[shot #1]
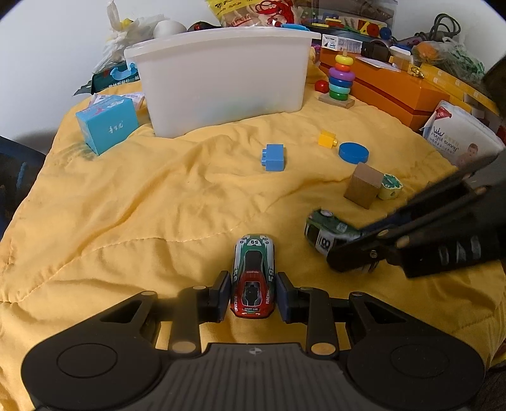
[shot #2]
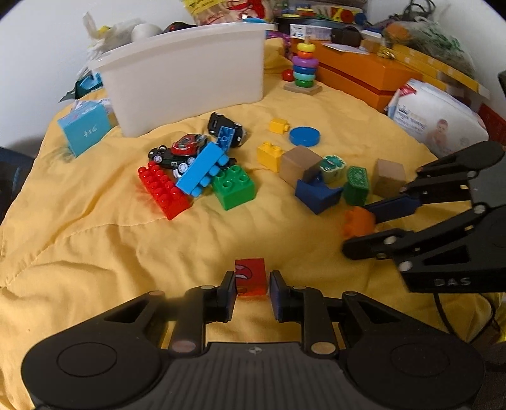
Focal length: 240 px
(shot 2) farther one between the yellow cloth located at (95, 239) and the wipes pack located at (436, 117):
wipes pack
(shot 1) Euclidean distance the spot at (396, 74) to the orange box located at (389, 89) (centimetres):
3
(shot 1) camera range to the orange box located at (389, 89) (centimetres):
33
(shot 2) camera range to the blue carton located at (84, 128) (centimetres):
28
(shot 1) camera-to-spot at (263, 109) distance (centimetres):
32
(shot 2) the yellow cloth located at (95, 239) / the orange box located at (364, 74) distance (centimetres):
46
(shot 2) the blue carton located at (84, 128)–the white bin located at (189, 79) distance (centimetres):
19
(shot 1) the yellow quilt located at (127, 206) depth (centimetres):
20
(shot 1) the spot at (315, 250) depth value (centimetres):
18
